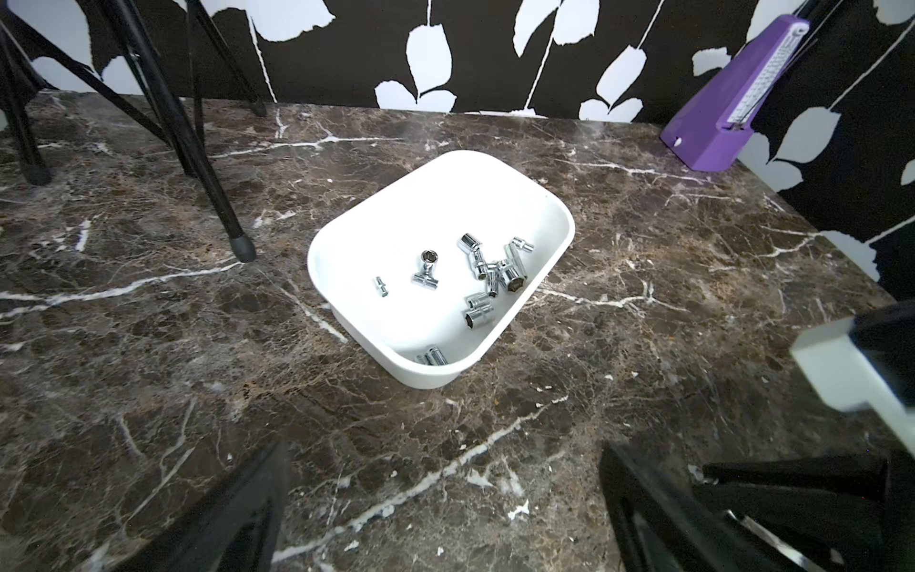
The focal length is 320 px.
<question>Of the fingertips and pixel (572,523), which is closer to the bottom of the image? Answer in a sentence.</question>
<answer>Pixel (572,523) is nearer the bottom of the image than the fingertips.</answer>
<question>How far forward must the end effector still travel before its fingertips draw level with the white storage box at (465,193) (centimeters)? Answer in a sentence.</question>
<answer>Along the gripper's pointing direction, the white storage box at (465,193) lies ahead of the fingertips by 33.0 cm.</answer>
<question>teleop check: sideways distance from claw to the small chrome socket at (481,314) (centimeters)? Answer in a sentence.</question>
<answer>In the left-right direction, the small chrome socket at (481,314) is displaced from the claw by 3.0 cm right.</answer>
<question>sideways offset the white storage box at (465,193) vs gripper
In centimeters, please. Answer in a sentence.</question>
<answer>The side offset from the fingertips to the white storage box at (465,193) works out to 2.0 cm right.</answer>
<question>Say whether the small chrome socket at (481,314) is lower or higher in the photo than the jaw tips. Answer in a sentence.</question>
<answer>In the photo, the small chrome socket at (481,314) appears higher than the jaw tips.</answer>
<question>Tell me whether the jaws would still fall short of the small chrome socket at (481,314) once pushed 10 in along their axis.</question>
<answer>no</answer>
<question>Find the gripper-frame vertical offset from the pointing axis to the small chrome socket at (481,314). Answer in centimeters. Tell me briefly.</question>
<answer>Move the gripper 8.0 cm down.</answer>
